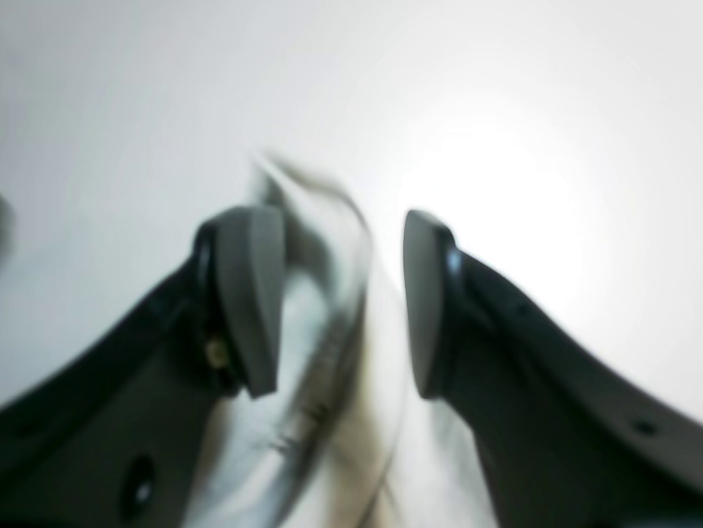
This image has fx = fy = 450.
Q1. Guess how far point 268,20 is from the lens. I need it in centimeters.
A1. It's about 23.9cm away.

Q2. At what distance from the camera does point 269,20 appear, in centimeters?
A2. About 23.9cm.

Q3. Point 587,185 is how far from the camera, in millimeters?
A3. Approximately 219mm.

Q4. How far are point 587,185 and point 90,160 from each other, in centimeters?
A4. roughly 23.8cm

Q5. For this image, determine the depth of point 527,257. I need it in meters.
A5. About 0.206m from the camera.

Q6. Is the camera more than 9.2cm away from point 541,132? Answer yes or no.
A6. yes

